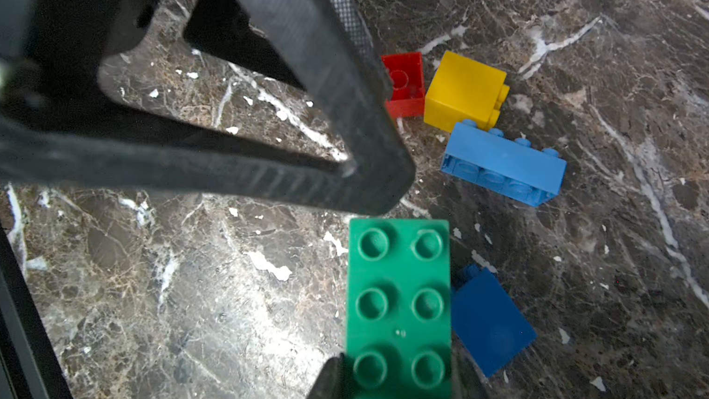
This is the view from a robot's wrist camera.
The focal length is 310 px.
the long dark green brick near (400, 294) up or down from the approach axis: Up
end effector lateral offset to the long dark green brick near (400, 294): Right: 2 mm
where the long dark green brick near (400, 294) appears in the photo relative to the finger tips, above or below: Above
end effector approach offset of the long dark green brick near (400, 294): 7 mm
